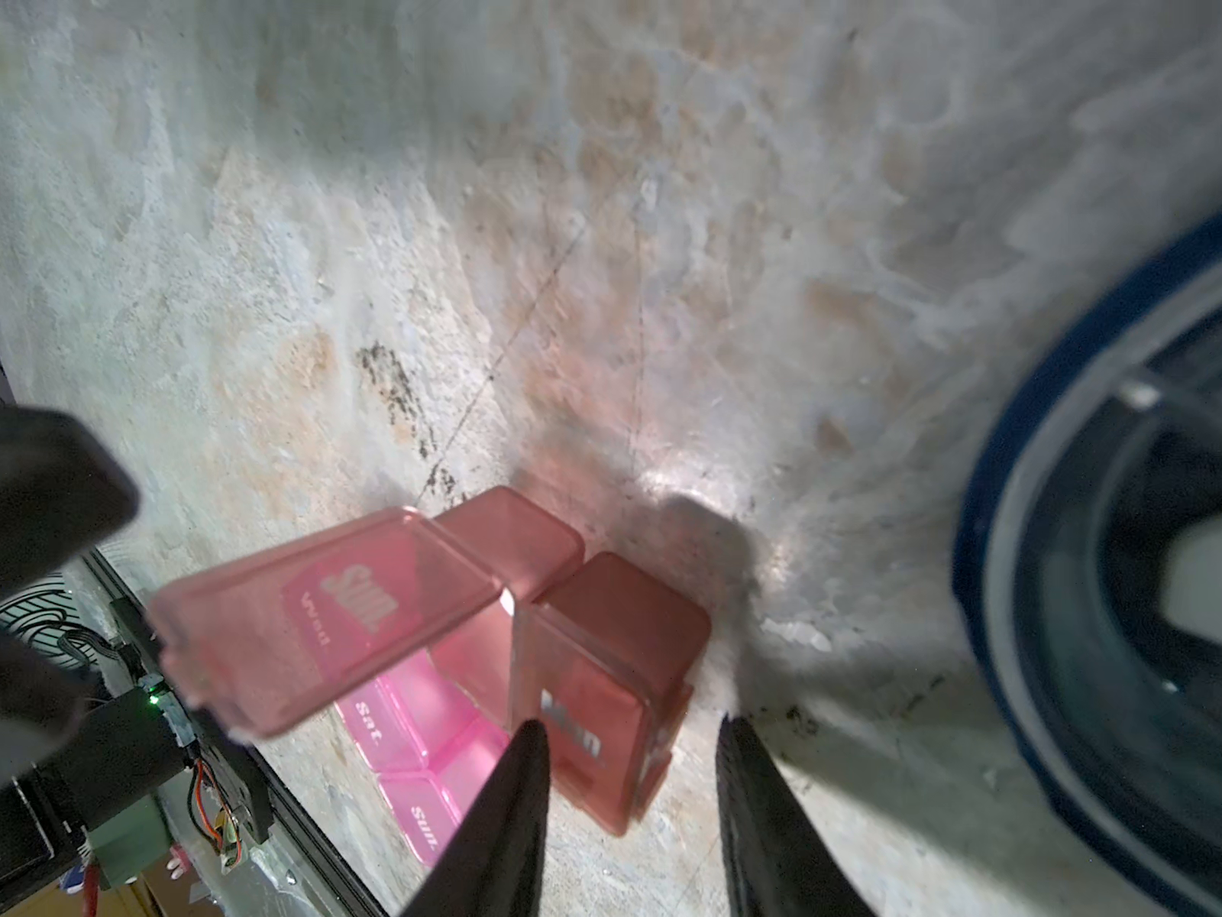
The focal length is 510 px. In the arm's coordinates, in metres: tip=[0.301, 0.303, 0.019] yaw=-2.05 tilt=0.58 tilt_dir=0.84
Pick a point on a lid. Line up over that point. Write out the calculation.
Lid: at (286, 625)
Spot straight below the gripper: (624, 746)
Error right in the image ≈ -0.041 m
Error up in the image ≈ 0.029 m
Image right, in the arm's axes = (cos(yaw), sin(yaw)) = (cos(-2.05), sin(-2.05)) = (-0.461, -0.887)
Image up, in the arm's axes = (-sin(yaw), cos(yaw)) = (0.887, -0.461)
Move = error right × image right + error up × image up = -0.041 × (-0.461, -0.887) + 0.029 × (0.887, -0.461) = (0.045, 0.023) m
New position = tip + move = (0.301, 0.303) + (0.045, 0.023) = (0.346, 0.326) m
Length of the move = √(0.045² + 0.023²) = 0.051 m
Lined up to begin with (within 0.02 m)? 0.051 ≥ 0.02, so no
